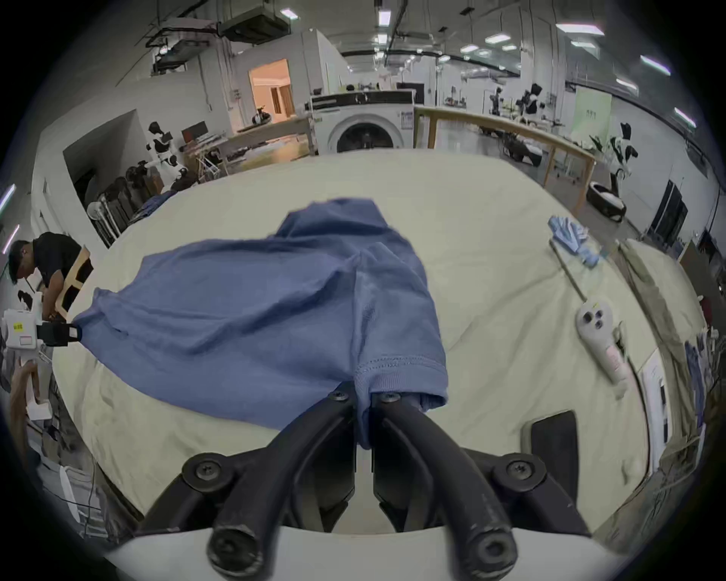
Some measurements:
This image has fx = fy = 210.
Given the surface at (204, 285) and the surface at (511, 143), the farther one from the lens is the surface at (511, 143).
Given the surface at (217, 446) and the surface at (351, 215), the farther one from the lens is the surface at (351, 215).
Given the surface at (236, 156) and the surface at (492, 424), the farther one from the lens is the surface at (236, 156).
The 3D distance between the surface at (492, 424) and the surface at (295, 249) comes to 343 millimetres.
The estimated depth of the surface at (295, 249) from the camera is 319 millimetres.
The surface at (511, 143) lies at a distance from the surface at (351, 215) of about 4154 millimetres.
The 3D distance between the surface at (236, 156) and the surface at (204, 285) comes to 5685 millimetres.
